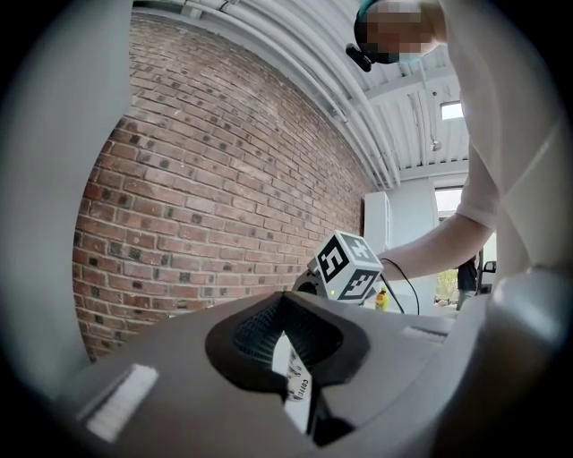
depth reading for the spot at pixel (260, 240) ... 67.4 centimetres
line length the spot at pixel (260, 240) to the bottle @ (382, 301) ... 71.4 centimetres
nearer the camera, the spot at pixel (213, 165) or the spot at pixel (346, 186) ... The spot at pixel (213, 165)
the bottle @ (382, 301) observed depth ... 55.8 centimetres
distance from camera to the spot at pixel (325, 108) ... 122.9 centimetres
